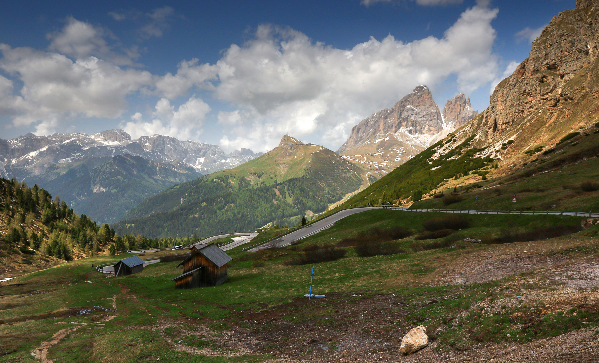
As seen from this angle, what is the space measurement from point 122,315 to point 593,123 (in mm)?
113660

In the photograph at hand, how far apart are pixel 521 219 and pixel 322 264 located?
104 feet

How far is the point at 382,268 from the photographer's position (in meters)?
34.4

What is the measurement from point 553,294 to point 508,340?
17.1ft

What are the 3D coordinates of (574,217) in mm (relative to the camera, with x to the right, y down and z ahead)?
(35494, 4659, 34500)

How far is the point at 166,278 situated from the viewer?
57938 millimetres

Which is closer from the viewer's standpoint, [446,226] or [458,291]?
[458,291]

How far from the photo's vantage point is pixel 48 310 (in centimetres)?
3784

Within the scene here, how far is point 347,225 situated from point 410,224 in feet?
72.6

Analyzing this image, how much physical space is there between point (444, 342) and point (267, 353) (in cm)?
1053

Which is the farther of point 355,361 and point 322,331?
point 322,331

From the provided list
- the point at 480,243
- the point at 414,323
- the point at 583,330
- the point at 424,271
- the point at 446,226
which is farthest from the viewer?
the point at 446,226

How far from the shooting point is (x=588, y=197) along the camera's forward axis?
3975cm

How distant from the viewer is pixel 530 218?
3991 centimetres

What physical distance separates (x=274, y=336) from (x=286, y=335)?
2.96ft

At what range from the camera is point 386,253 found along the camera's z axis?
42.8 m

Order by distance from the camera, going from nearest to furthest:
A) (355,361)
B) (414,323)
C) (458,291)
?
(355,361) < (414,323) < (458,291)

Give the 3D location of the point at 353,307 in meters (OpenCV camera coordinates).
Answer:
(4.56, 10.57, 22.41)

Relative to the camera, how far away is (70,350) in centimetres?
2309

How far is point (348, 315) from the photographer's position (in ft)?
68.4

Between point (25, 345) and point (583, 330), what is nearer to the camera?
point (583, 330)

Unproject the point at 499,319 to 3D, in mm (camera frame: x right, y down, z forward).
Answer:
(9986, 6884, 13383)

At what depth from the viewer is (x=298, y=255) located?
5656cm
